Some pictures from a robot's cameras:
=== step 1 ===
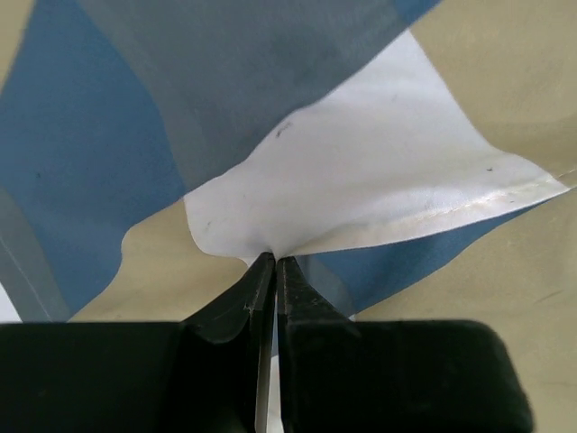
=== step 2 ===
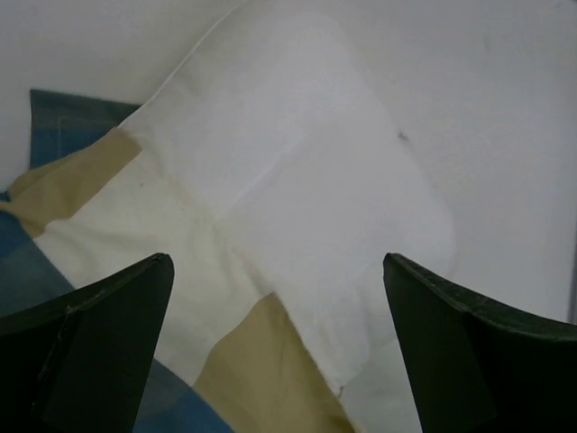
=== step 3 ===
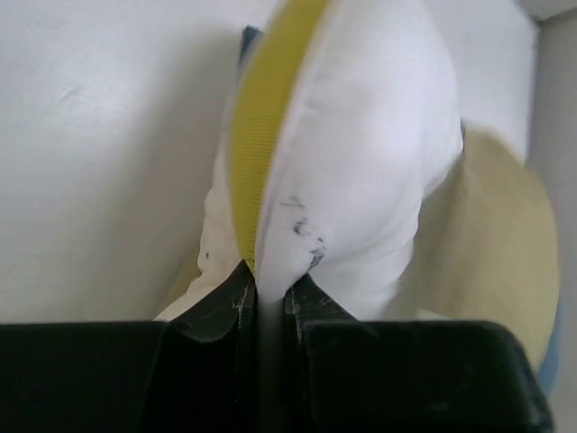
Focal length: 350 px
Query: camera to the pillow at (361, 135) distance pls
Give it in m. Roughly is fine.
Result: 0.12
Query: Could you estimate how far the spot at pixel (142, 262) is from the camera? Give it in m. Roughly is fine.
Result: 0.21
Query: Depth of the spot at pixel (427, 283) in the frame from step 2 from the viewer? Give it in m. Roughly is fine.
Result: 0.10
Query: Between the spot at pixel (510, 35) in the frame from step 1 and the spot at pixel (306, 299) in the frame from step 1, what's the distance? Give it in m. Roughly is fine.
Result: 0.15
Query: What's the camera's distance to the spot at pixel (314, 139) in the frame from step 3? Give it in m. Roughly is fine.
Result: 0.11
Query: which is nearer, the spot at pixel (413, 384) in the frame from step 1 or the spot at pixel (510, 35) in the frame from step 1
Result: spot at pixel (413, 384) in the frame from step 1
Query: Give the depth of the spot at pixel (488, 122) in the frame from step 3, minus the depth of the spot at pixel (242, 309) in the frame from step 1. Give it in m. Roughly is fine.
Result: 0.42
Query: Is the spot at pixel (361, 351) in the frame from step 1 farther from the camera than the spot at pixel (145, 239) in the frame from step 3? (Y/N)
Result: N
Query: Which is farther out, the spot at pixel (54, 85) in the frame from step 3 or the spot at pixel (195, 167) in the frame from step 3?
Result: spot at pixel (195, 167) in the frame from step 3
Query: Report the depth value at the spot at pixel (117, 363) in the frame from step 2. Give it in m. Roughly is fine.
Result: 0.10
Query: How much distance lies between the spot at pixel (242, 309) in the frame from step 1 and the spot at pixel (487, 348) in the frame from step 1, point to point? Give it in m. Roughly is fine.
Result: 0.06
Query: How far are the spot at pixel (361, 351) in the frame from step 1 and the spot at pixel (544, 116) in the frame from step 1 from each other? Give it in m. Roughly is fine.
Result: 0.18
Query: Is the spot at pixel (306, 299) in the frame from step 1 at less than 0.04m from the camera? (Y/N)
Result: N
